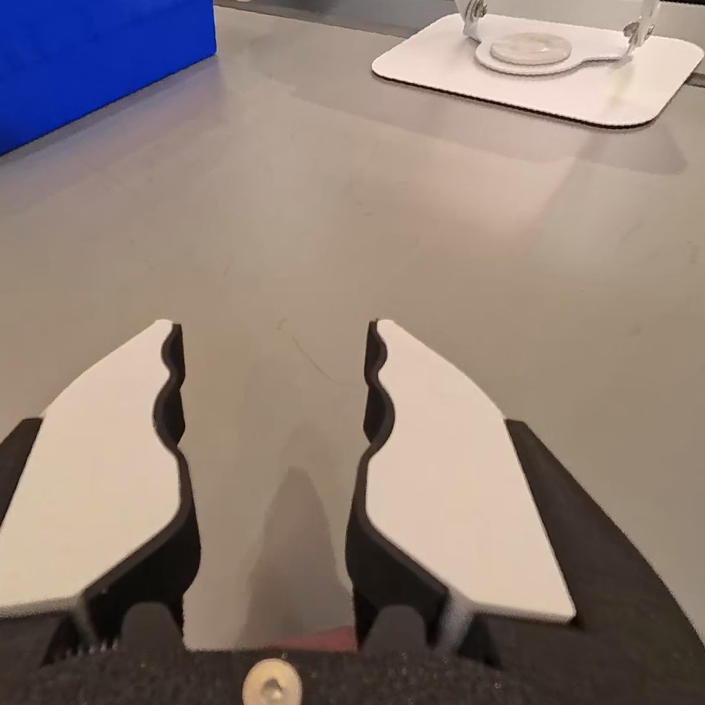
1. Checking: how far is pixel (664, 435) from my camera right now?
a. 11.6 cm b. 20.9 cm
b. 20.9 cm
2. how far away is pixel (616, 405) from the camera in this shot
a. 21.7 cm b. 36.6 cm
a. 21.7 cm
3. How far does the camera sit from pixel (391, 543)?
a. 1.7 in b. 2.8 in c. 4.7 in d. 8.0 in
b. 2.8 in
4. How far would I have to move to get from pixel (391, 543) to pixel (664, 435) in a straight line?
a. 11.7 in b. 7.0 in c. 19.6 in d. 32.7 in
b. 7.0 in
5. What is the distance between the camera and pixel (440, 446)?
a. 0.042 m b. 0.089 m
b. 0.089 m
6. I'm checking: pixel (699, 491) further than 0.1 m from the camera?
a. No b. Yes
b. Yes
